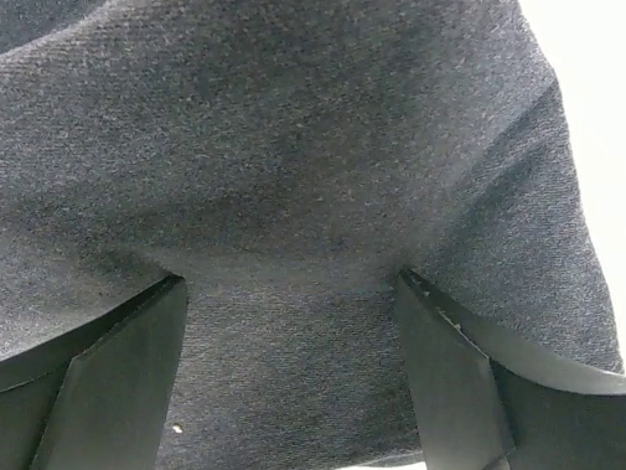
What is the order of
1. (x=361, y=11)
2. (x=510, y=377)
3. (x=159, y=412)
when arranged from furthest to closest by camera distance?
1. (x=159, y=412)
2. (x=361, y=11)
3. (x=510, y=377)

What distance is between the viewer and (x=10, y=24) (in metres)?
0.125

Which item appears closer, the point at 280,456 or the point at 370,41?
the point at 370,41

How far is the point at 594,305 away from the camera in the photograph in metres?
0.136

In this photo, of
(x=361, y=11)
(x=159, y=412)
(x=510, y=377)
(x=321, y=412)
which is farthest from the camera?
(x=321, y=412)

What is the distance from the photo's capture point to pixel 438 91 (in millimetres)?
106

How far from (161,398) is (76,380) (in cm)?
4.7

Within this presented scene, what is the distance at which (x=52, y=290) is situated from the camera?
0.135m

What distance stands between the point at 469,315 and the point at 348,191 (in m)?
0.038

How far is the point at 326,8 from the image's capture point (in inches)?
3.67

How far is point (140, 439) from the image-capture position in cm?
10.9

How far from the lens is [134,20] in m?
0.092

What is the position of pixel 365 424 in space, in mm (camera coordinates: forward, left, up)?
(154, -16, -59)

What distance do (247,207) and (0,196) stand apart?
0.058 m

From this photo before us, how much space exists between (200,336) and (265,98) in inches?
3.08

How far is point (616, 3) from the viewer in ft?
0.362

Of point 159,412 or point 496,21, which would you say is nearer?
point 496,21

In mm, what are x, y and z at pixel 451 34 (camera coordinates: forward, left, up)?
(100, -29, 41)

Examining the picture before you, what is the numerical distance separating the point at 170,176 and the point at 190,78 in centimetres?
2.4

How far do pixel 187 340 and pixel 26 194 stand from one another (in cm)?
6.2

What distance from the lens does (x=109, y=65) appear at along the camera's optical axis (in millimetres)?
97

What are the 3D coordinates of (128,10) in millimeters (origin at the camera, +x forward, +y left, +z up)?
(92, 35, 43)

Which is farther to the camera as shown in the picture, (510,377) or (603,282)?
(603,282)
